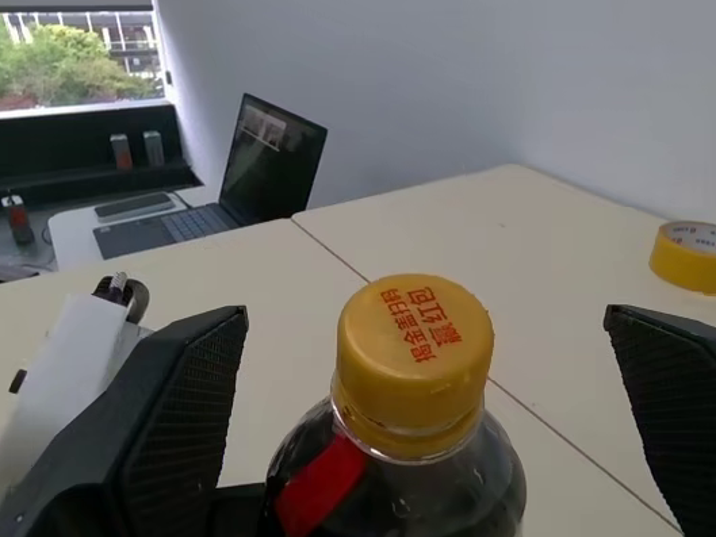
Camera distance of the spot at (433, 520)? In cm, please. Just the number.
9.4
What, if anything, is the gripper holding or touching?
A dark bottle is positioned between the gripper's jaws, but it is not clear that they are gripping it.
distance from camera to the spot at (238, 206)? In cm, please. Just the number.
102.1
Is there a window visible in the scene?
Yes, a window is visible in the upper left of the scene.
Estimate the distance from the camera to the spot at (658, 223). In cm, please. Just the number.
65.2
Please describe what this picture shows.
The picture shows a dark bottle with a yellow-orange cap between two black gripper jaws above a pale tabletop, with a roll of yellow tape to the right and an open laptop in the background.
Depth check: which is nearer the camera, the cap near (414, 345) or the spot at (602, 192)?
cap near (414, 345)
